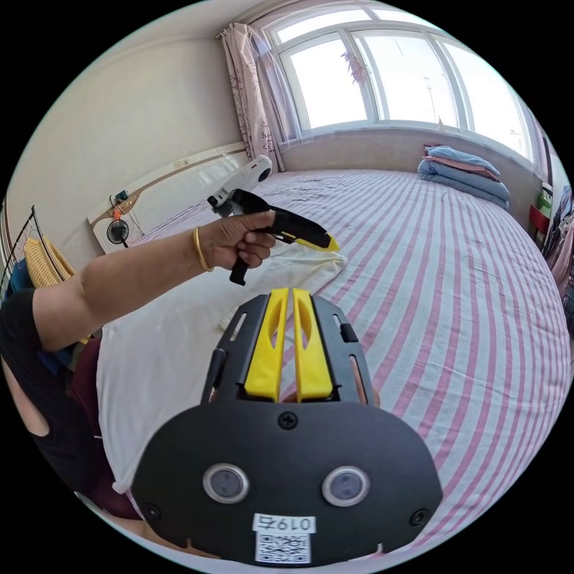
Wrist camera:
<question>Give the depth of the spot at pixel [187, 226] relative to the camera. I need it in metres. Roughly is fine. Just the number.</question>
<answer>1.10</answer>
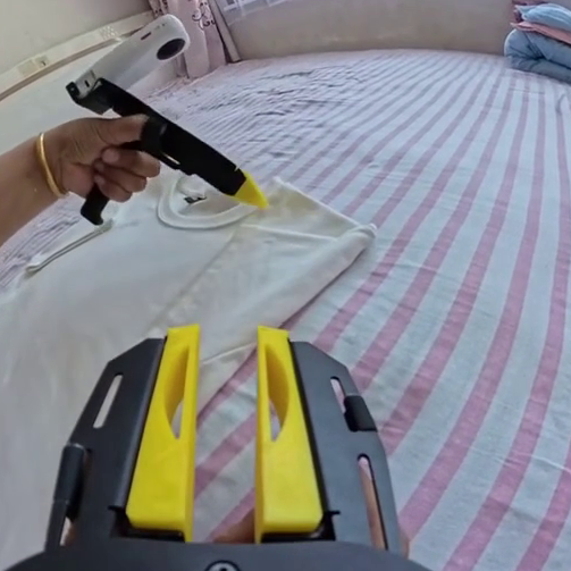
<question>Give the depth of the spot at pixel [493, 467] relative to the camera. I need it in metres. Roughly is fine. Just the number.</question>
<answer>0.16</answer>
